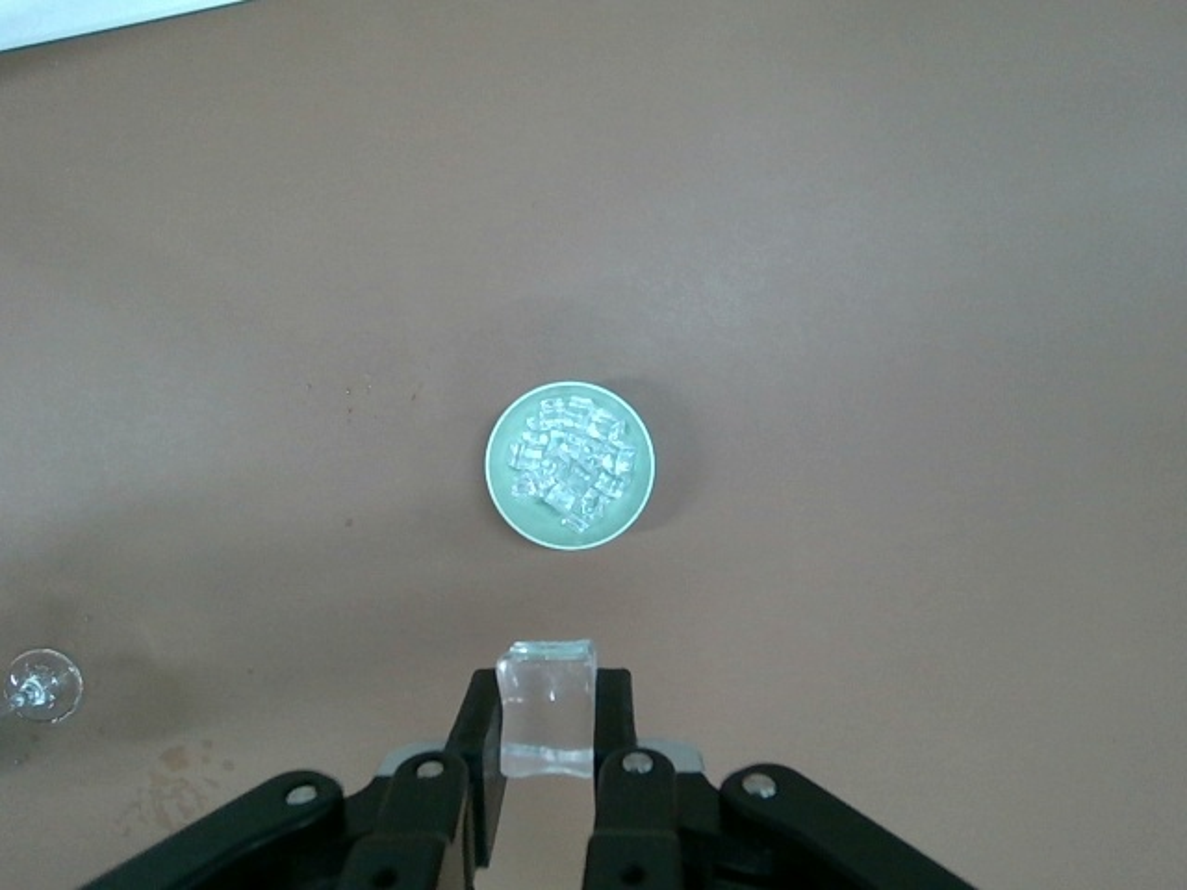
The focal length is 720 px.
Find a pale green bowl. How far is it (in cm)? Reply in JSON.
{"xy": [525, 514], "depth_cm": 59.5}
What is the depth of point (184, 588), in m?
0.64
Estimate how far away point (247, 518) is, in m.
0.63
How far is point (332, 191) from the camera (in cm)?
60.5
